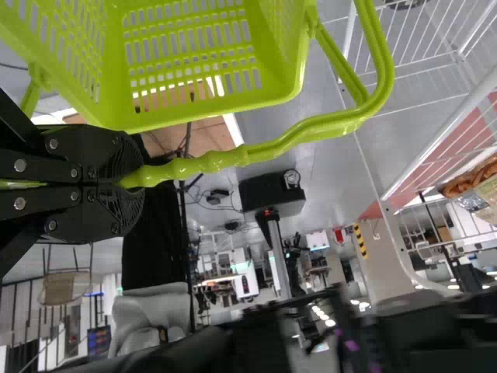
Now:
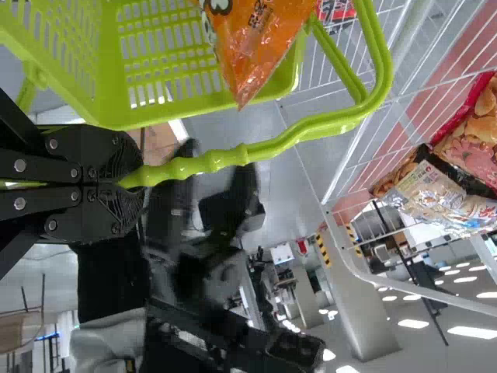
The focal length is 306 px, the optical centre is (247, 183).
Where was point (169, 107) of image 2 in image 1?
moved
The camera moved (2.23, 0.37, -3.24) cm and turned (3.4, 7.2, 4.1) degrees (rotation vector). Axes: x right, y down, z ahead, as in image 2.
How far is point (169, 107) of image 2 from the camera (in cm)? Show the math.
Match in image 1: it moved, so can't triangulate
Depth by eye ≈ 33.0 cm
